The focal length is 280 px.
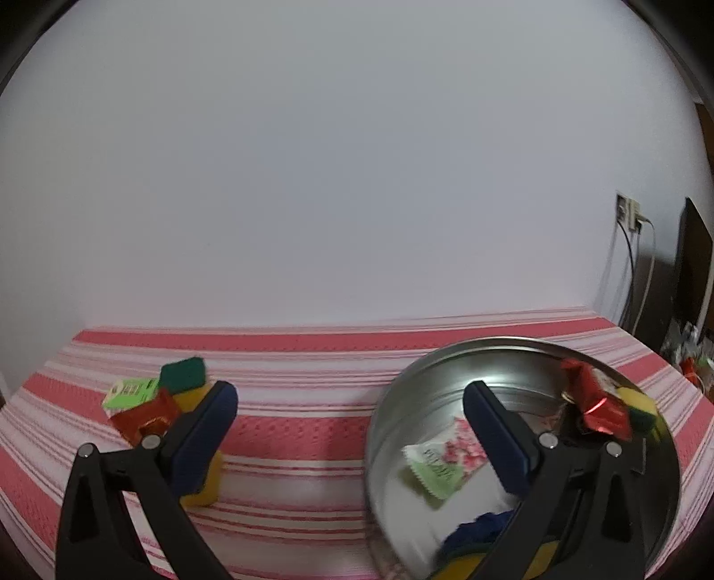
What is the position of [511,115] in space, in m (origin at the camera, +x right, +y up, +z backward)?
(0.269, 0.315, -0.321)

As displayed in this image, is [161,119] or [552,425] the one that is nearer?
[552,425]

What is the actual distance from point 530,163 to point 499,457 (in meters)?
0.49

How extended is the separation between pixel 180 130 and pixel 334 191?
9.83 inches

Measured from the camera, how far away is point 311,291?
41.1 cm

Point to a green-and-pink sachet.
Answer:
[440,464]

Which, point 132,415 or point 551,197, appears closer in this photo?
point 132,415

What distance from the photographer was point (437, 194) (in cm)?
37.0

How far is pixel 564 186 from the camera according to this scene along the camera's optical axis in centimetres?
38.1

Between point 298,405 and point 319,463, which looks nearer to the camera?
point 319,463

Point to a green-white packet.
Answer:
[130,392]

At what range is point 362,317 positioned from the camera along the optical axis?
1.438 feet

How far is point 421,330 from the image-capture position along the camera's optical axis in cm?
40.7

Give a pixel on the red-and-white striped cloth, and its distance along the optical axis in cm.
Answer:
(304, 428), 23.0 cm

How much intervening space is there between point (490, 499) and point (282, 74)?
1.697 feet

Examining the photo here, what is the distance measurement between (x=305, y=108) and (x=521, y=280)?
46.8 cm

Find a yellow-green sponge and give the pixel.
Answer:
(641, 408)

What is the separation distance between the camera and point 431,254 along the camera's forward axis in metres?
0.41

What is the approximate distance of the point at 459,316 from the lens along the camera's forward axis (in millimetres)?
460

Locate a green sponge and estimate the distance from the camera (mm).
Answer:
(183, 372), 241 mm

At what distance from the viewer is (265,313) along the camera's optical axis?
0.42 meters

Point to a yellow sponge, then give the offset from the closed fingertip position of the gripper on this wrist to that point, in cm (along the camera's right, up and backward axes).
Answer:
(210,484), offset (-10.4, -10.0, -2.2)

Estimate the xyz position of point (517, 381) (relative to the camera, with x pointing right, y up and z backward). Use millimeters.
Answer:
(170, -79, -237)
